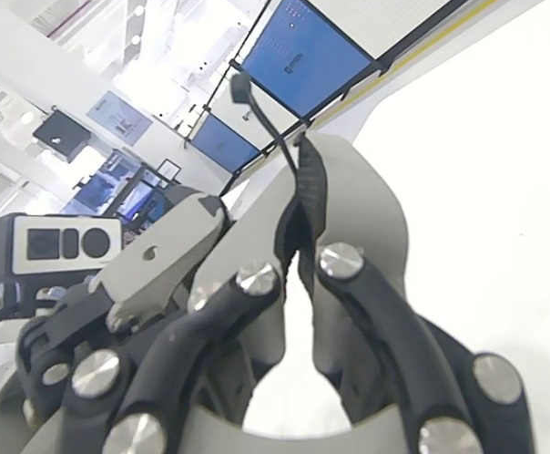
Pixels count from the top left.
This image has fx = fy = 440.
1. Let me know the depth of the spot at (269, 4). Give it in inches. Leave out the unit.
110.6
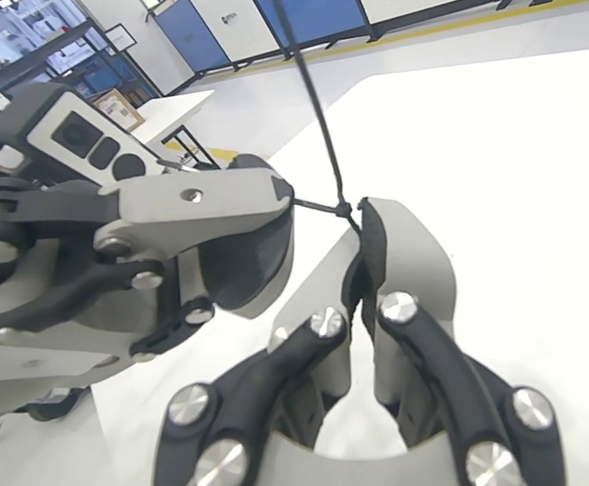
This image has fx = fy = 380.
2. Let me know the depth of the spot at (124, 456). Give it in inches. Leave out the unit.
12.2
